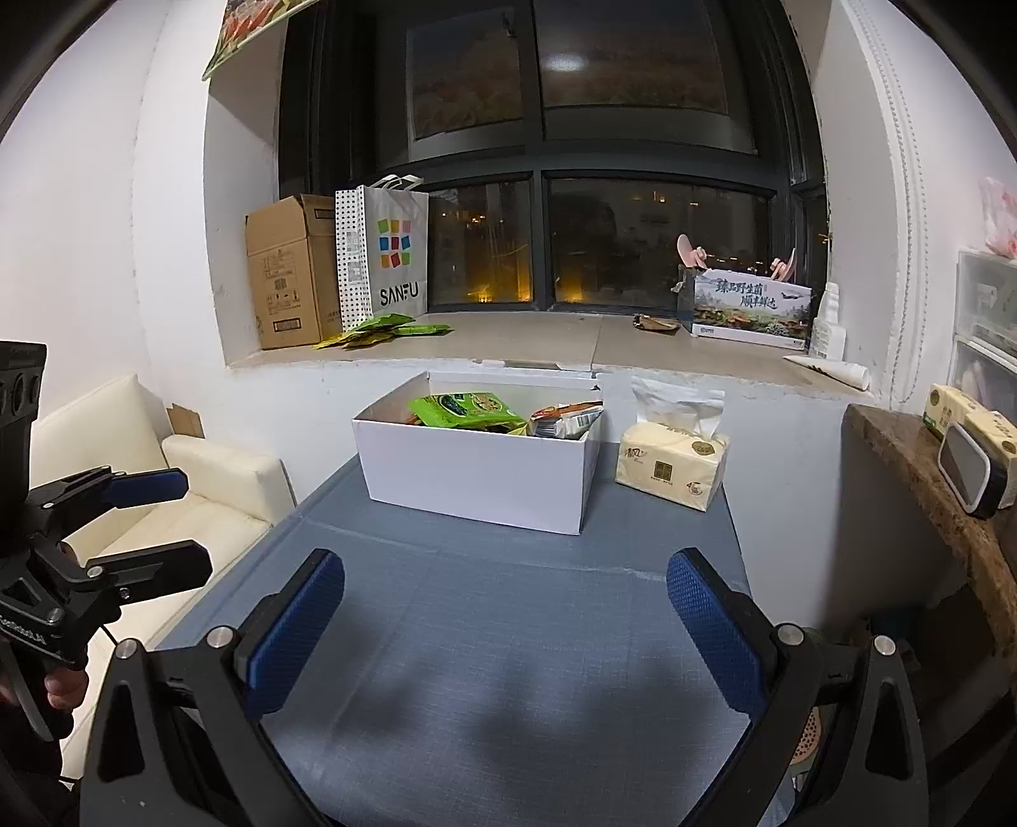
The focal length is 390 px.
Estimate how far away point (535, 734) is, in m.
0.22
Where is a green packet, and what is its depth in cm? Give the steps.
Location: (464, 411)
Edge pixels: (407, 406), (516, 413)
Apparent size = √((516 − 407)² + (413 − 406)²) = 109 px
True size ≈ 14.6 cm
Distance from the camera = focal length × true size ÷ apparent size = 390 × 14.6 ÷ 109 = 52.2 cm
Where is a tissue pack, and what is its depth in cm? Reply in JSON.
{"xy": [671, 465], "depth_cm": 44.1}
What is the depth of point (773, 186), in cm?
69.4
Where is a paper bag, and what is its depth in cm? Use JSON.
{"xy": [385, 255], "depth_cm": 92.5}
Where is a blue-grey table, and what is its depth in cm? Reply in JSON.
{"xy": [509, 637], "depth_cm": 30.8}
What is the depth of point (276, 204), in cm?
71.1
